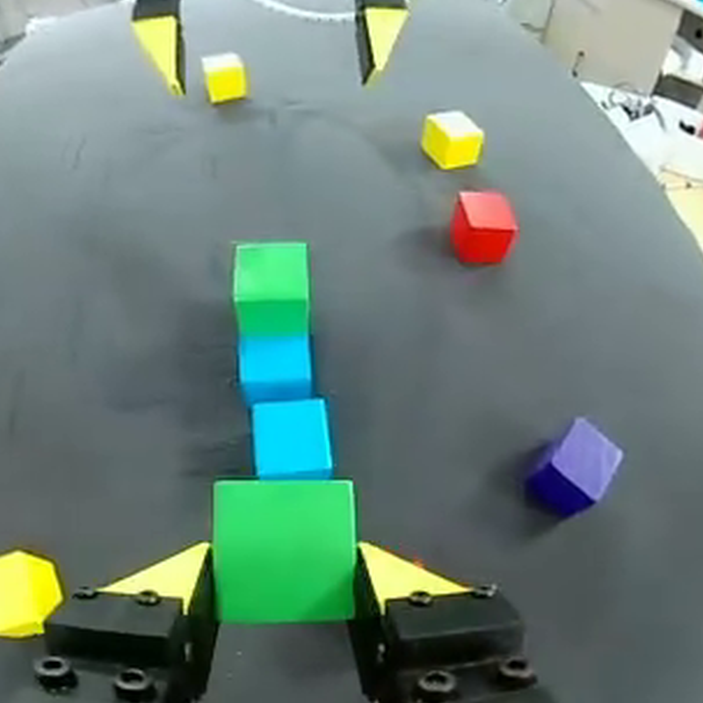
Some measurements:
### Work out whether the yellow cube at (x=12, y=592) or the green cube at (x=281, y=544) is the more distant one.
The yellow cube is deeper.

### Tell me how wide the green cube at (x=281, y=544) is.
Somewhere near 3.2 cm.

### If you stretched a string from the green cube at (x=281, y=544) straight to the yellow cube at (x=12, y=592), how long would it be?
Close to 14.3 cm.

